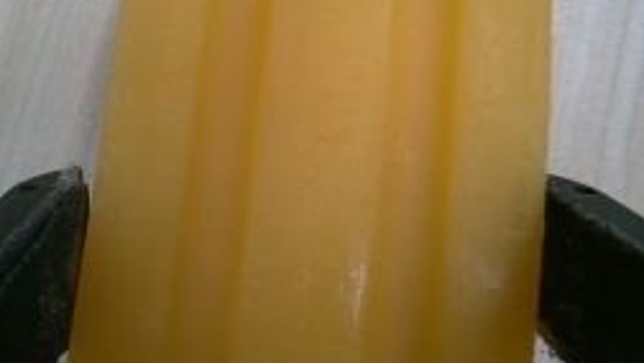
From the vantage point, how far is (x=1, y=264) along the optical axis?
0.204 ft

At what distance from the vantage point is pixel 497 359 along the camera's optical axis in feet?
0.257

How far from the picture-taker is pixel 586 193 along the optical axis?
0.091 m

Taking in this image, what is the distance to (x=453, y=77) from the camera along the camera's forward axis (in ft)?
0.302

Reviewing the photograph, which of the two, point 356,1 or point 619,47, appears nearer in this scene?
point 356,1

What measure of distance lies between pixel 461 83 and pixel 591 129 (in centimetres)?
4.9

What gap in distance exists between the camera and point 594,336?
0.268 ft

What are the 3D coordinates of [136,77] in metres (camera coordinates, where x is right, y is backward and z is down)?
(-0.027, -0.077, -0.015)

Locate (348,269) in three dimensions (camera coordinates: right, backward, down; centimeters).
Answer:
(0.3, -7.6, 1.2)

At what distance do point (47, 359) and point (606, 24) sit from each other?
0.128 m

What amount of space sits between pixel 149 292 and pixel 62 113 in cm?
6.1

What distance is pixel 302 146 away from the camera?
7.6 cm

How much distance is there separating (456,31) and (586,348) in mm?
52

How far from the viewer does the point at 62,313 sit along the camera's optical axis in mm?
78

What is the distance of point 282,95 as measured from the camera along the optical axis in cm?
7.7

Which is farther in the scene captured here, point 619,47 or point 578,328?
point 619,47
